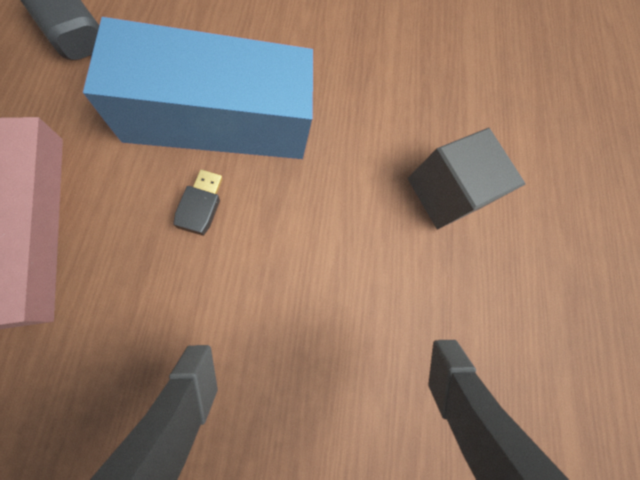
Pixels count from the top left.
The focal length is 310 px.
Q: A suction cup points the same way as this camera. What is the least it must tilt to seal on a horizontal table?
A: 18°.
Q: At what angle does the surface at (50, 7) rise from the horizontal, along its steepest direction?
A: 0°.
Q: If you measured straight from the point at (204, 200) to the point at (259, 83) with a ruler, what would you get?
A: 66 millimeters.
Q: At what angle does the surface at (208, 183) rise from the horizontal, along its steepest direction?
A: 0°.
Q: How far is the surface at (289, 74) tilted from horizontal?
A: 0°.
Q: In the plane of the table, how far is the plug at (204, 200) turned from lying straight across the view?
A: 76°.
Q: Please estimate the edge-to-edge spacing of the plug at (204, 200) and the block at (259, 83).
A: 16 millimeters.
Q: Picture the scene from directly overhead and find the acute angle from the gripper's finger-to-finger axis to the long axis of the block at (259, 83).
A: 1°.
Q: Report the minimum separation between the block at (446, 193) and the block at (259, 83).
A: 69 millimeters.
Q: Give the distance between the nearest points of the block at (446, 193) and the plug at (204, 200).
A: 115 millimeters.
